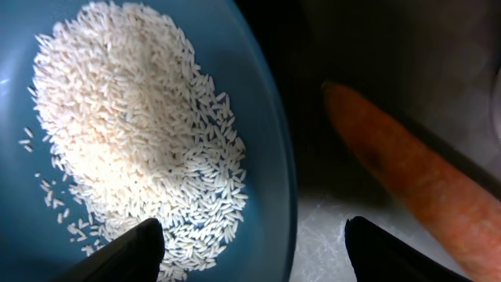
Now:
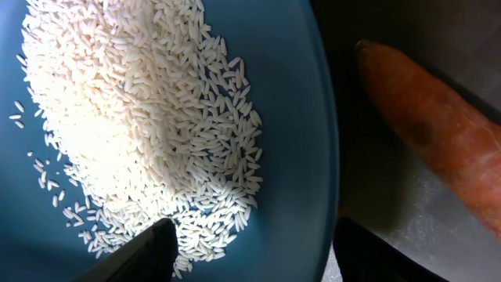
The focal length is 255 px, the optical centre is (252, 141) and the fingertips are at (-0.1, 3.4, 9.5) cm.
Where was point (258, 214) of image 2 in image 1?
[244, 226]
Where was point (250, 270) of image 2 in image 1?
[238, 277]
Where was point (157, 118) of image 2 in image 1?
[155, 144]
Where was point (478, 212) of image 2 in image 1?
[423, 224]
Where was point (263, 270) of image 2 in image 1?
[249, 277]
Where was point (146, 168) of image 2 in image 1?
[145, 188]
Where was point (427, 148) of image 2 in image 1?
[379, 170]
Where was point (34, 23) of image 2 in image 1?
[44, 60]
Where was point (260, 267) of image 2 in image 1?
[246, 274]
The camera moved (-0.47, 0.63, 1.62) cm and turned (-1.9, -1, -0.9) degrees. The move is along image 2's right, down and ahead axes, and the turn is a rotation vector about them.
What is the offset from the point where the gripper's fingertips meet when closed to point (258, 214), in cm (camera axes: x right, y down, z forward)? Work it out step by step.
In image 1: (244, 226)
Lens distortion: small
Without the rotation = (244, 226) rotated by (1.9, 1, 0.9) degrees = (247, 217)
Disparity in x = 247 - 258 = -11 px
Pixels from centre = 247 - 252 = -5 px
Depth = (focal length × move right - pixels from centre × move ahead) / disparity = (255 × (-0.47) - (-5) × 1.62) / (-11) = (-119.85 - (-8.1)) / (-11) = -111.75 / (-11) = 10.2 cm
Right of the camera = (x - centre x) × depth / focal length = (258 - 252) × 10.2 / 255 = 0.2 cm
Down from the camera = (y - centre y) × depth / focal length = (214 - 141) × 10.2 / 255 = 2.9 cm
Offset = (right, down, depth) - fingertips = (0.2, 2.9, 10.2) - (-0.1, 3.4, 9.5) = (0.3, -0.5, 0.7) cm
Between the fingers? maybe
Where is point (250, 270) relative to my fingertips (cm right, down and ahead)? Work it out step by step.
In image 1: (238, 277)
Lens distortion: small
Without the rotation = (238, 277) rotated by (1.9, 1, 0.9) degrees = (241, 266)
Disparity in x = 241 - 250 = -9 px, too small to triangulate
Depth by eye ≈ 10.7 cm
Right of the camera = (x - centre x) × depth / focal length = (250 - 252) × 10.7 / 255 = -0.1 cm
Down from the camera = (y - centre y) × depth / focal length = (270 - 141) × 10.7 / 255 = 5.4 cm
Offset = (right, down, depth) - fingertips = (-0.1, 5.4, 10.7) - (-0.1, 3.4, 9.5) = (0.0, 2.0, 1.2) cm
Between the fingers? no
